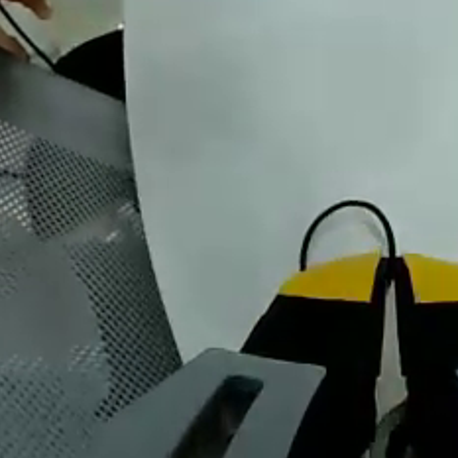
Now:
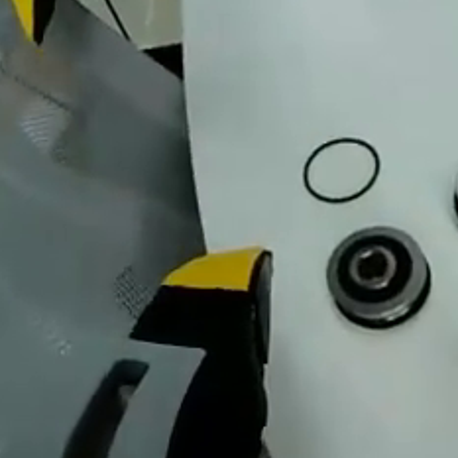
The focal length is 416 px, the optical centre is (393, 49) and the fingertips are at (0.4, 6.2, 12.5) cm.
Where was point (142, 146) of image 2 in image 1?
[89, 203]
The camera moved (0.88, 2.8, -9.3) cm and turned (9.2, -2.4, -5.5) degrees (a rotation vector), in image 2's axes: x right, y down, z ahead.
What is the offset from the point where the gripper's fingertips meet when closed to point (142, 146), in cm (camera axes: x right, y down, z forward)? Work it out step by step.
Match in image 1: (89, 203)
Lens distortion: too large to triangulate
Depth ≈ 25.1 cm
Right of the camera ≈ -17.8 cm
Down from the camera ≈ 6.9 cm
From the fingertips = (right, down, depth) − fingertips = (-17.8, 6.9, 25.1) − (0.4, 6.2, 12.5) = (-18.2, 0.7, 12.6) cm
Is that point where the fingertips would close? no
